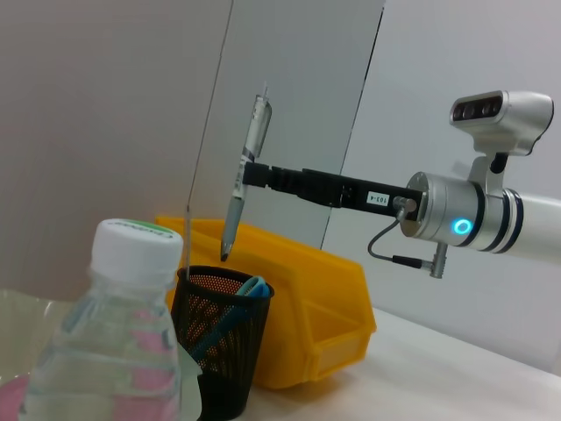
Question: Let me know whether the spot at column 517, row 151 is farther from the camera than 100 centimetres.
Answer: No.

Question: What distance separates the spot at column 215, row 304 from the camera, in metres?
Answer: 0.416 metres.

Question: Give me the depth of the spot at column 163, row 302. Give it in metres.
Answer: 0.207 metres.

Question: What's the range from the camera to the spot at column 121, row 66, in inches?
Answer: 19.0 inches.

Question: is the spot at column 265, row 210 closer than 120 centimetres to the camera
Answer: Yes.

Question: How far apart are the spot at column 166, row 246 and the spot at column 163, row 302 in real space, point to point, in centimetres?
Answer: 2.6 centimetres.

